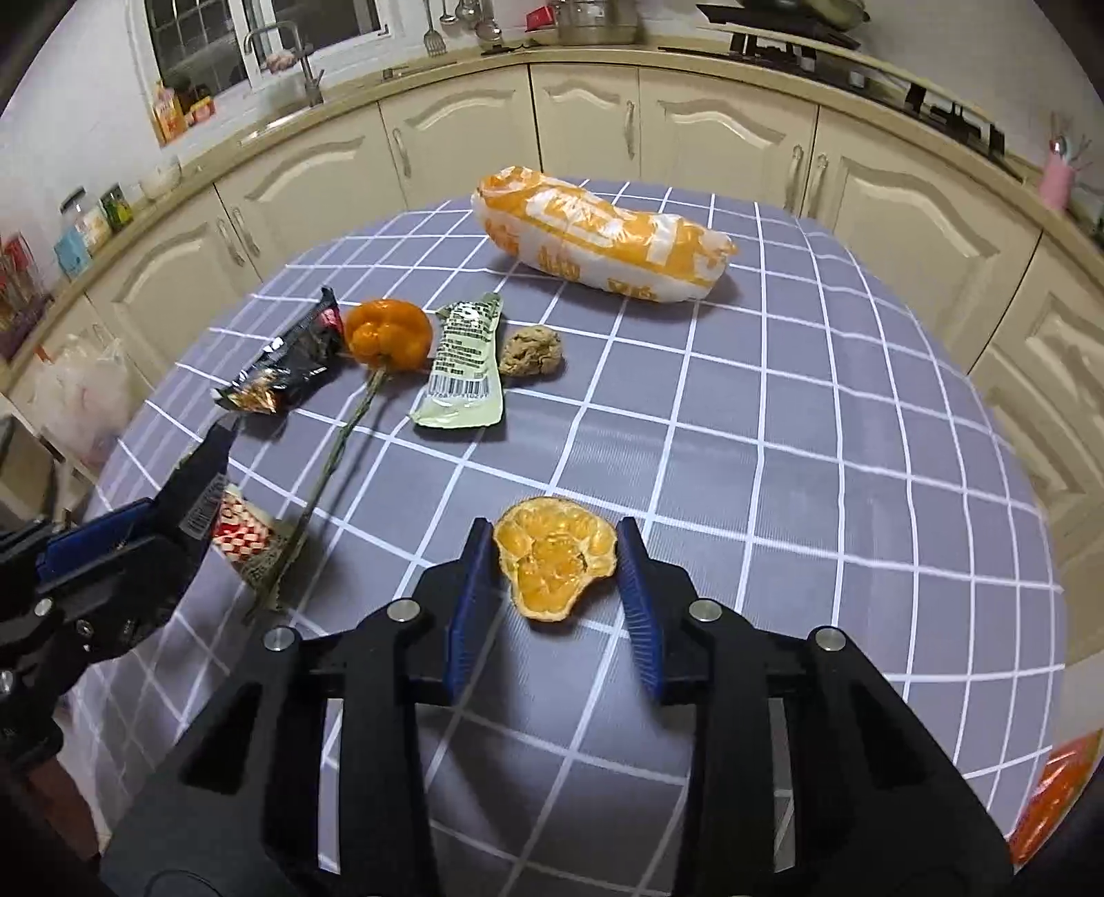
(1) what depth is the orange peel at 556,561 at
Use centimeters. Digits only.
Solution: 11.4
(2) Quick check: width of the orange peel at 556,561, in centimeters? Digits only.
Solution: 3.2
